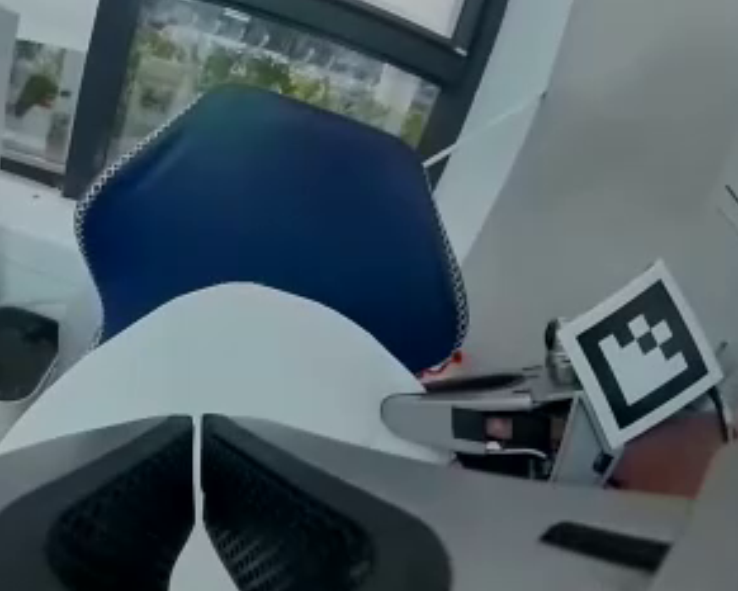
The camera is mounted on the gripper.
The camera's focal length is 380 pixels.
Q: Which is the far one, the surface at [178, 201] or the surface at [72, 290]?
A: surface at [72, 290]
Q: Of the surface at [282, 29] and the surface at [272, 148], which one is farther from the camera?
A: surface at [282, 29]
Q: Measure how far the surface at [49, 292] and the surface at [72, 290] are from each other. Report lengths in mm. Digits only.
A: 66
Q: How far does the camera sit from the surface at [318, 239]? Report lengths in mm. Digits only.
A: 450
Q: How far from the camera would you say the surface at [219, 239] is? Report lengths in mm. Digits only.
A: 416
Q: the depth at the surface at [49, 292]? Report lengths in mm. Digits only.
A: 668
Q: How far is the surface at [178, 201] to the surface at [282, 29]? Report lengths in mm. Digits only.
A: 768
